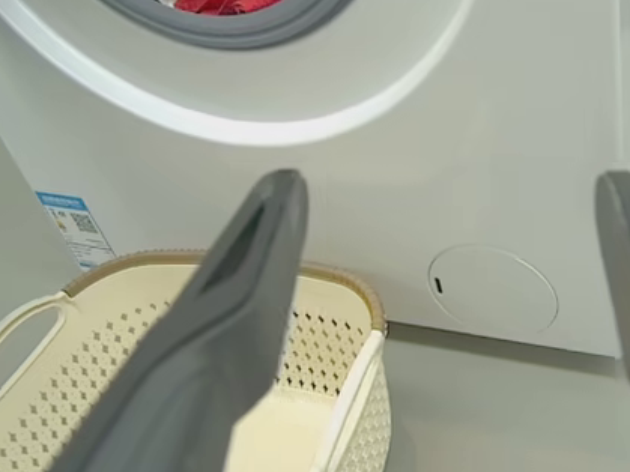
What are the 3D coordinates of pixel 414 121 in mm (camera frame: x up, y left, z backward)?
(81, -70, -510)

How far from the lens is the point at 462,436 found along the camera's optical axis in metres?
0.61

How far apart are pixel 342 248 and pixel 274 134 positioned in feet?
0.38

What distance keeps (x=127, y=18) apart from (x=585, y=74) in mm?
361

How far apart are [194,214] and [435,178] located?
0.24m

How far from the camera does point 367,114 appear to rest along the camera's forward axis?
52.9 centimetres

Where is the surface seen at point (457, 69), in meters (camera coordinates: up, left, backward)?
(0.108, -0.093, -0.469)

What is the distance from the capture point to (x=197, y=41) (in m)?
0.57

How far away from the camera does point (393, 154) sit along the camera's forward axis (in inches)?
21.28

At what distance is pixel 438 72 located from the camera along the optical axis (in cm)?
47.6

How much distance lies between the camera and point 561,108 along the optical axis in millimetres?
457

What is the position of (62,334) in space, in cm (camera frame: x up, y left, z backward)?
(-7.6, 19.5, -62.3)

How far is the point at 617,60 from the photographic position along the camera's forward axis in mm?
419

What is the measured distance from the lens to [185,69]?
1.976 feet

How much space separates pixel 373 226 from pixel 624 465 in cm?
26.8

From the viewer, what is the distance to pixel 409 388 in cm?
65.9
